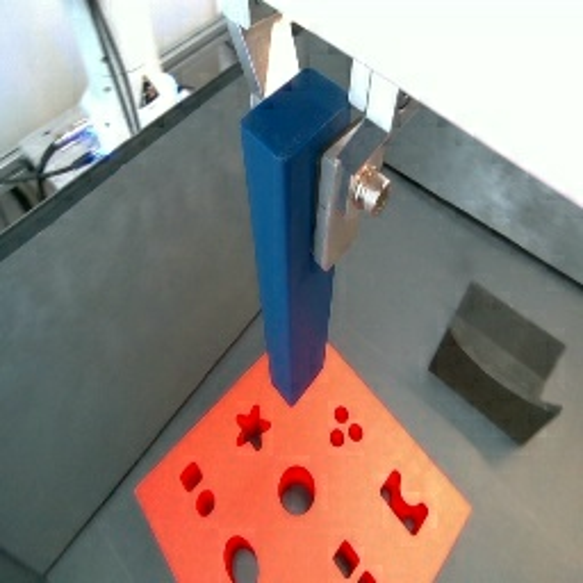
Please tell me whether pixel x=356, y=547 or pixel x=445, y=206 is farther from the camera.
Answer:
Pixel x=445, y=206.
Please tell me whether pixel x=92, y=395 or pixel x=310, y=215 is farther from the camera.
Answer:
Pixel x=92, y=395.
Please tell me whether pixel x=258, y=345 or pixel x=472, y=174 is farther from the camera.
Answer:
Pixel x=472, y=174.
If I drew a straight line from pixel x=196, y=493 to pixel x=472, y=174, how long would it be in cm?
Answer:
52.8 cm.
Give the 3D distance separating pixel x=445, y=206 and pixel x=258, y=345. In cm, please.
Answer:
36.0 cm.
